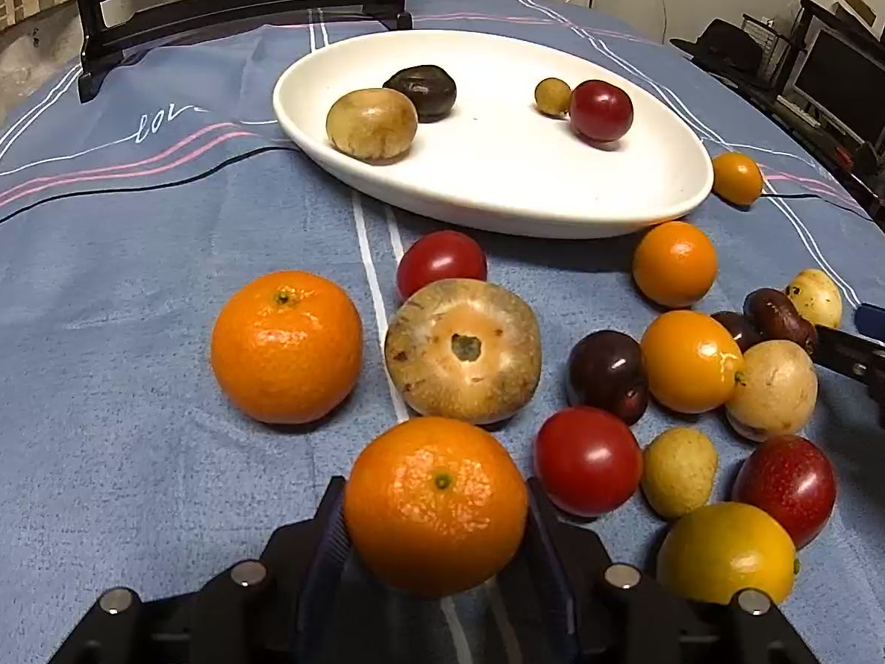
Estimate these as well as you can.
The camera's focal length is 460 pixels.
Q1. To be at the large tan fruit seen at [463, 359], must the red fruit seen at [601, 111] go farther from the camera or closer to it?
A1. Closer.

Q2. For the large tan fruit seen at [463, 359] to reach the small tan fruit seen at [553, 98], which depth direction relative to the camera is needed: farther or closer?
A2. Farther.

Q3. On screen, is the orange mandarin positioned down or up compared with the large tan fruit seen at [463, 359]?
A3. Down.

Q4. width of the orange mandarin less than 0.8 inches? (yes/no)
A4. No.

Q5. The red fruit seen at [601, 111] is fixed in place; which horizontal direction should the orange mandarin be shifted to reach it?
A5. Right.

